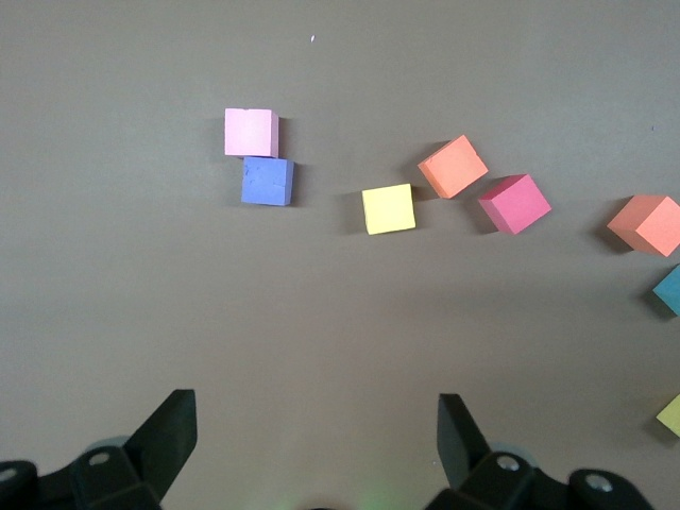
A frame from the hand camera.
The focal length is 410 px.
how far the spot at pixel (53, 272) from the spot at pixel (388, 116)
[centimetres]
57 centimetres

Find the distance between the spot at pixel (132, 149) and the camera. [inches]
24 inches

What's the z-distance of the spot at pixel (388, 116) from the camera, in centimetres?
59 centimetres

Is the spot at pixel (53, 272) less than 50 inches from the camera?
yes

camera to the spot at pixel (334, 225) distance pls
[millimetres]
620 millimetres

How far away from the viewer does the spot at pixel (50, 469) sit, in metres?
0.70 metres

